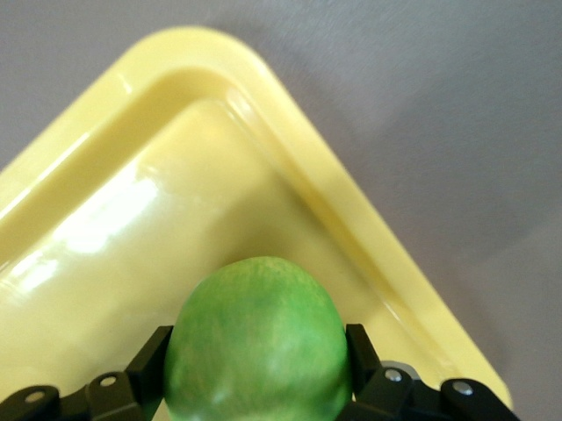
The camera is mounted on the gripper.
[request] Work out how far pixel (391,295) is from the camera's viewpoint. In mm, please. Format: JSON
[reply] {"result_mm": 162}
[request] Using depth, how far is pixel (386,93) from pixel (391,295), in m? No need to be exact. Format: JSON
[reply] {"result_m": 0.09}
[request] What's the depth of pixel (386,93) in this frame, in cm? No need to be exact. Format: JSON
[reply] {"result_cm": 16}
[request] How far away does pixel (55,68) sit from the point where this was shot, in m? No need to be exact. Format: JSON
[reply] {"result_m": 0.15}
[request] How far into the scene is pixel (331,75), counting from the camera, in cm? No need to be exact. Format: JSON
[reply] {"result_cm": 15}
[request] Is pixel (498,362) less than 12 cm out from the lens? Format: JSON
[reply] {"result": false}
